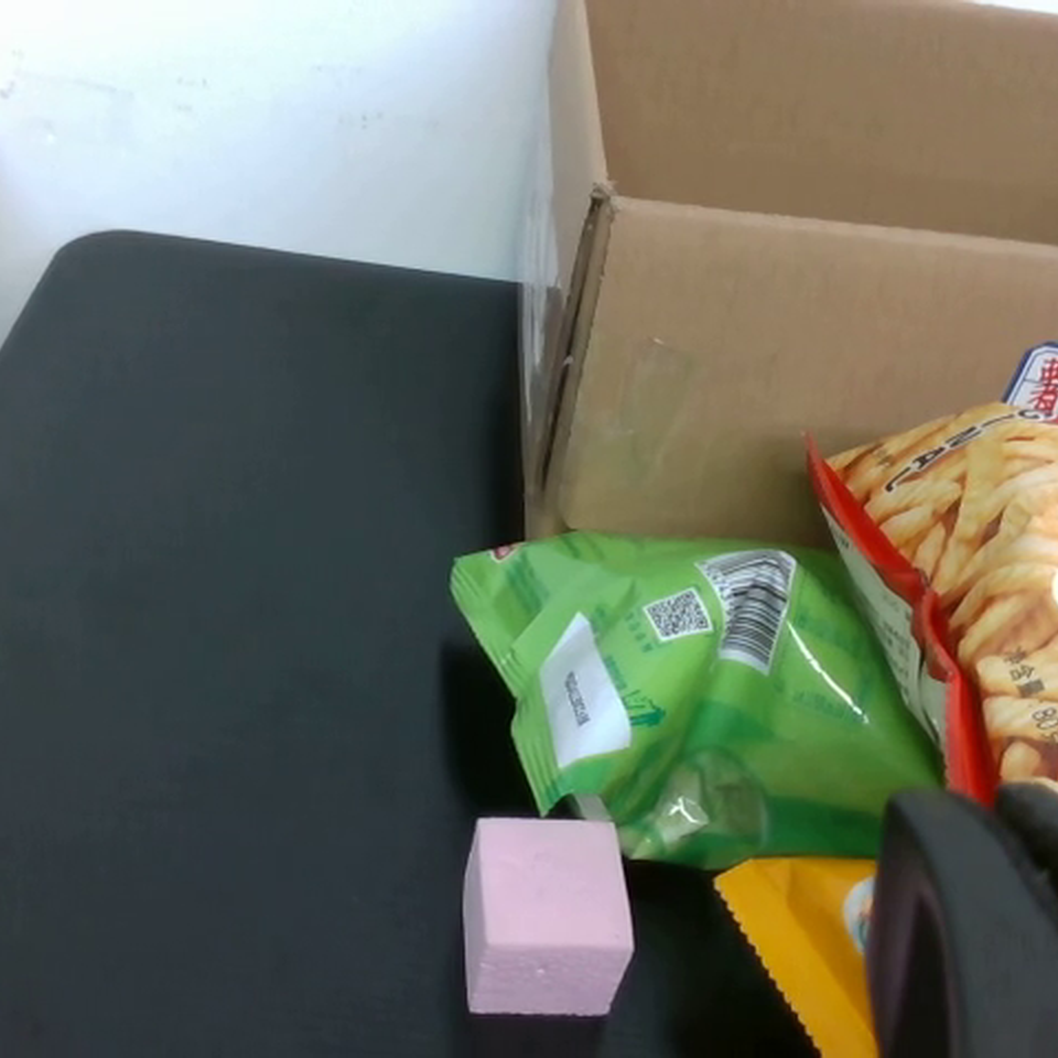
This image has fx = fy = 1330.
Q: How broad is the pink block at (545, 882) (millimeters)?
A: Around 37 millimeters
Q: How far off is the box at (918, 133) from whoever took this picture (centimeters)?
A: Around 53.8 centimeters
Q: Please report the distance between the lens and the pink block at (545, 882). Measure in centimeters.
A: Around 29.3 centimeters
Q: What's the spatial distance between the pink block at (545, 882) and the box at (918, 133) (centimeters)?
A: Around 38.1 centimeters
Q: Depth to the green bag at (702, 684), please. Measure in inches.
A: Around 12.3 inches
